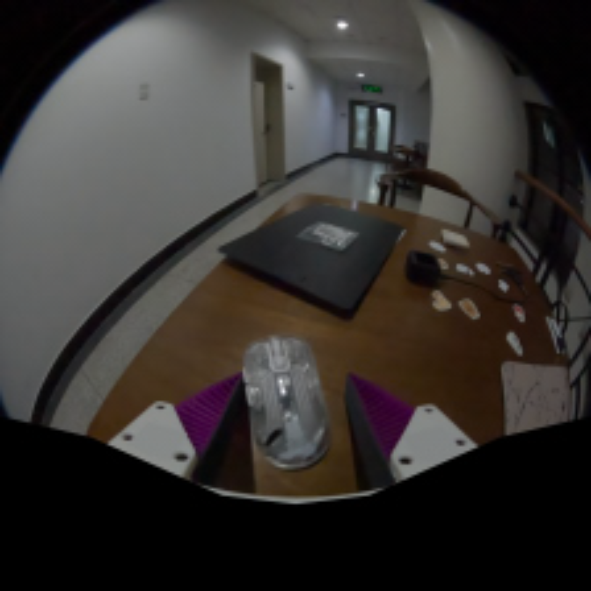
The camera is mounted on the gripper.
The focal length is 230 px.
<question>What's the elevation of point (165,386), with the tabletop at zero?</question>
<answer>about 0.000 m</answer>
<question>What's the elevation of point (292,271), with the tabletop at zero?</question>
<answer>about 0.015 m</answer>
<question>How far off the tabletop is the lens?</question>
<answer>about 0.201 m</answer>
